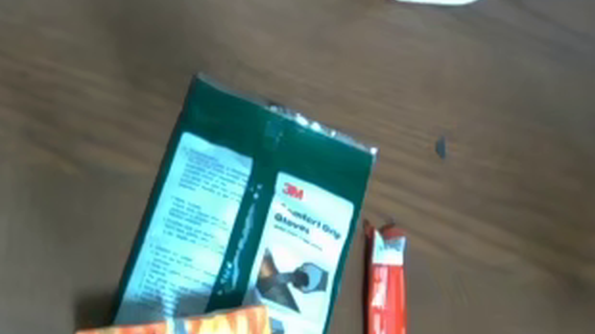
the surface at x=463, y=283 depth (centimeters):
48
more remote of the surface at x=463, y=89 and the surface at x=196, y=256:
surface at x=463, y=89
the surface at x=342, y=14 depth (centimeters):
50
farther object (the surface at x=394, y=235 | the surface at x=33, y=118):
surface at x=394, y=235
camera depth of the surface at x=354, y=137 (centimeters):
47
estimated 3D distance, the surface at x=394, y=235 to the surface at x=33, y=118 (centimeters):
25
distance between the surface at x=342, y=14 and the surface at x=196, y=256 (centimeters):
23
